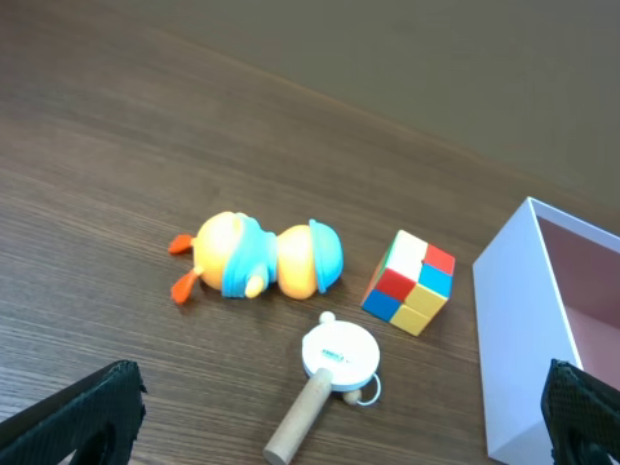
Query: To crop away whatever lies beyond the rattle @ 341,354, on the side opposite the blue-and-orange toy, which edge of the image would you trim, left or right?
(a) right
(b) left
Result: (a)
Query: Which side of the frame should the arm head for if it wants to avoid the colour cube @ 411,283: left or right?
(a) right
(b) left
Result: (b)
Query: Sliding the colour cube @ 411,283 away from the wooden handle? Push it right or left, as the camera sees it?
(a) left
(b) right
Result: (b)
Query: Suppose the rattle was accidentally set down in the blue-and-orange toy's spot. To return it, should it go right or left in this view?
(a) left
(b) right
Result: (b)
